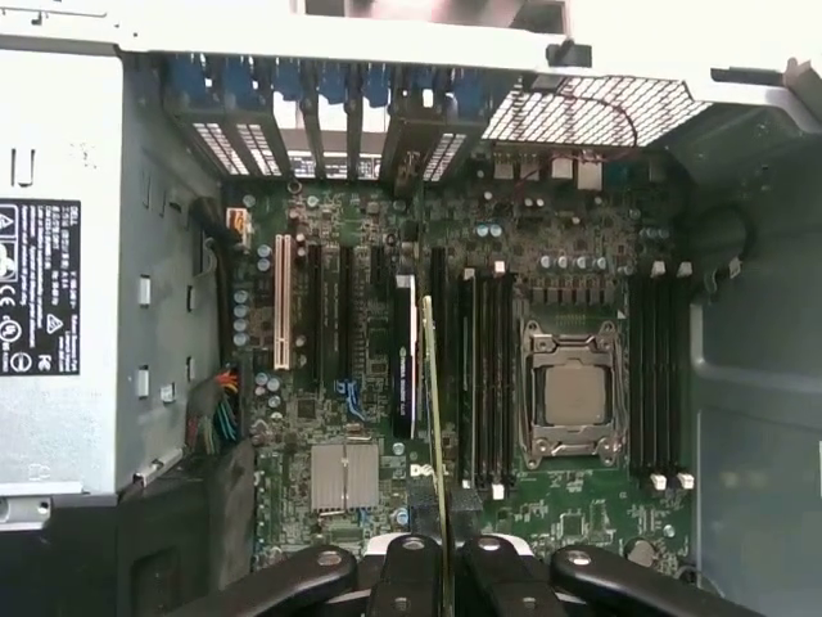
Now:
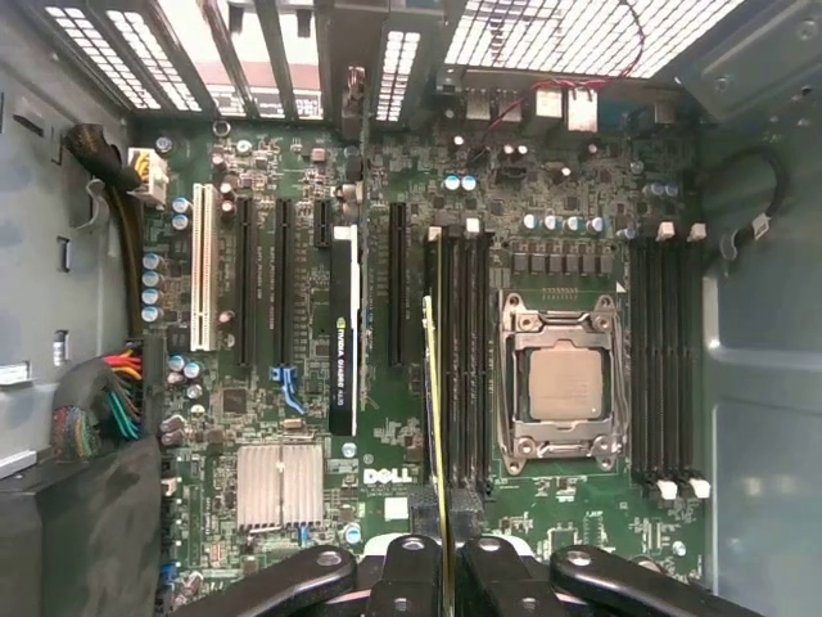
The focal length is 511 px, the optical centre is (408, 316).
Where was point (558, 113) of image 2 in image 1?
[569, 175]
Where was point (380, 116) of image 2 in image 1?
[425, 178]
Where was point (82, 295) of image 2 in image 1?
[198, 327]
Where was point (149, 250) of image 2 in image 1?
[237, 286]
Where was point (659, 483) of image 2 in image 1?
[652, 477]
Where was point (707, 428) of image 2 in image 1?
[692, 431]
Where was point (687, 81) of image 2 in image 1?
[674, 151]
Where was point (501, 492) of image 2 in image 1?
[522, 484]
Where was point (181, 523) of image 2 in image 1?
[264, 508]
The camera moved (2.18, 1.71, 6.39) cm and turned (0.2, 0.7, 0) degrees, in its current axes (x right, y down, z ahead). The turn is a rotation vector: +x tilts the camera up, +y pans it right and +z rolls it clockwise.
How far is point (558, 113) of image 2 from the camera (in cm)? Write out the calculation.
Match in image 1: (569, 175)
Lens distortion: small
With the camera's turn undone = (569, 175) rotated by (-0.2, -0.7, 0) degrees = (562, 177)
Parallax in y = 177 − 113 = 64 px
Pixels from centre = 177 − 316 = -139 px
Depth = (focal length × move down − pixels from centre × move ahead) / parallax = (511 × 1.71 − (-139) × 6.39) / 64 = (873.81 − (-888.21)) / 64 = 1762.02 / 64 = 27.5 cm
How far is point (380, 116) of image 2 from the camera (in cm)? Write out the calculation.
Match in image 1: (425, 178)
Lens distortion: small
With the camera's turn undone = (425, 178) rotated by (-0.2, -0.7, 0) degrees = (419, 180)
Parallax in y = 180 − 116 = 64 px
Pixels from centre = 180 − 316 = -136 px
Depth = (focal length × move down − pixels from centre × move ahead) / parallax = (511 × 1.71 − (-136) × 6.39) / 64 = (873.81 − (-869.04)) / 64 = 1742.85 / 64 = 27.2 cm
